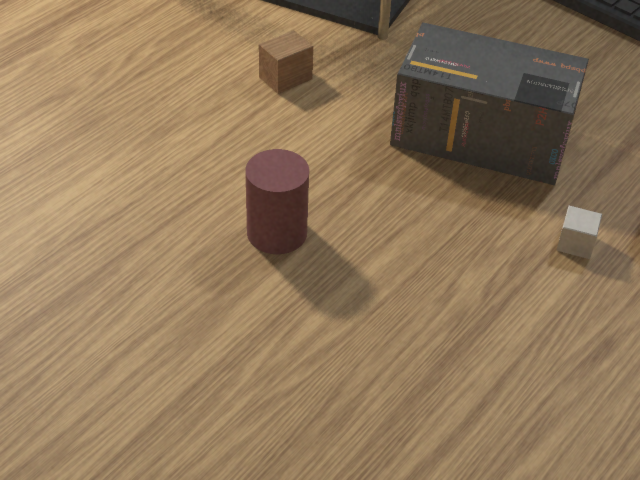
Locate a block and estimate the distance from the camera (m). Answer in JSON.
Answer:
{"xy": [579, 232], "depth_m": 0.728}

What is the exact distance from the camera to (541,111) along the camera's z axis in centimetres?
75.2

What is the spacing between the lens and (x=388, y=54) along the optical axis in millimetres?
903

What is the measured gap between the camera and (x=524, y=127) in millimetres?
766

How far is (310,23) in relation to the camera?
36.65 inches

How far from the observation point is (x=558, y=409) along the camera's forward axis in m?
0.653

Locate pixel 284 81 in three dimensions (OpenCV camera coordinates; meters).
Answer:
(-0.029, -0.127, 0.855)

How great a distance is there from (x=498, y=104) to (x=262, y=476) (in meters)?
0.319

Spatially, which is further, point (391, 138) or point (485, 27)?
point (485, 27)

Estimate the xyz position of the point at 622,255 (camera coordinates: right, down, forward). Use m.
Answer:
(0.212, 0.011, 0.746)

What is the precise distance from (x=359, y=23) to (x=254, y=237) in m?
0.277

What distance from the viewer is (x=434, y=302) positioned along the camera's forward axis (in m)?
0.710

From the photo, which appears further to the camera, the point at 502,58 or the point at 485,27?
the point at 485,27

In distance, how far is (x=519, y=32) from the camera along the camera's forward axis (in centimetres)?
93.2

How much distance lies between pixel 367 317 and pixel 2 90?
0.366m

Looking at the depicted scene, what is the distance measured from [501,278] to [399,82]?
163 millimetres

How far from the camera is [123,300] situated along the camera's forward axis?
2.305 feet

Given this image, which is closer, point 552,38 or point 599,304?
point 599,304
